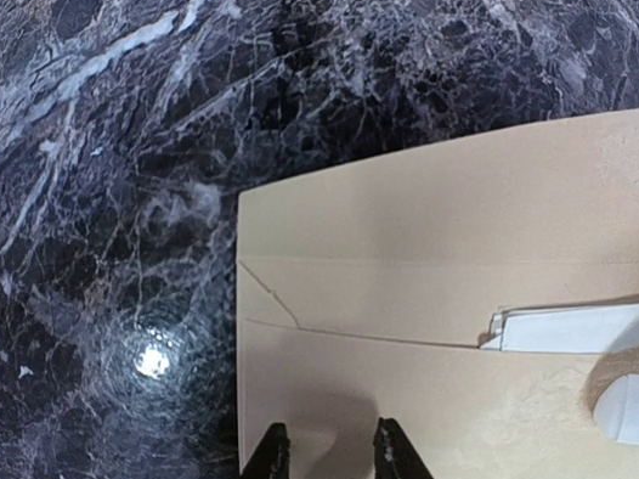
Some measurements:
In the camera view, does sliding the envelope away from the white cap seen at (635,412) mean moving it left or right?
Answer: left
In a NumPy image array indexed as img[row, col] with row 0 at the top, is the row index of the white cap seen at (635,412) smaller than that of the envelope?
Answer: no
If the image is turned a quarter turn clockwise, does the white cap seen at (635,412) end up lower or higher than the envelope?
Answer: lower
A scanner reads this picture one horizontal line at a time, beginning with the top line. Which of the envelope or the white cap seen at (635,412) does it reach first?
Answer: the envelope
